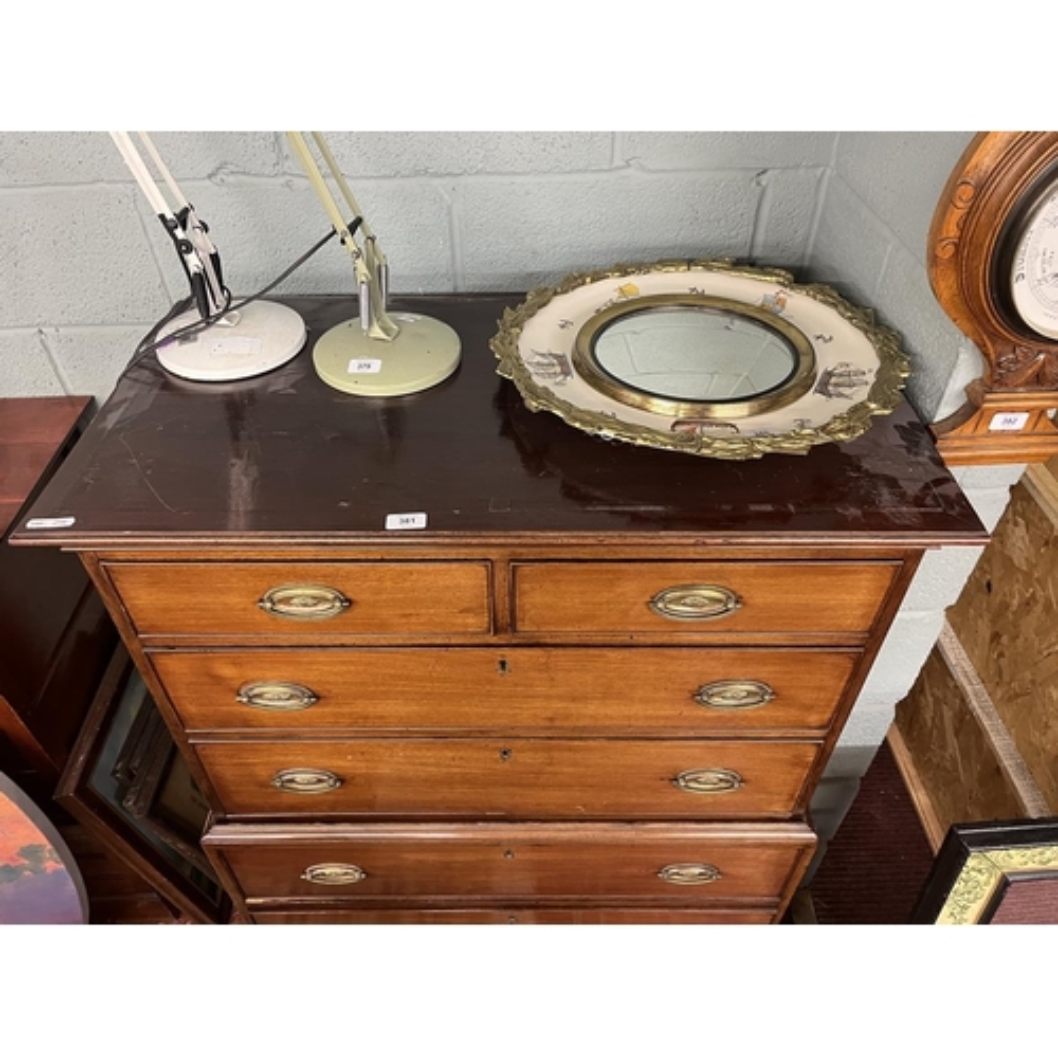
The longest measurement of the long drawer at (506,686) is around 0.9 m.
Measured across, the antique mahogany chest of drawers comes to 1.1 m.
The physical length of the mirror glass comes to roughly 0.3 m.
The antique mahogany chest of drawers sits 1.7 m from the camera.
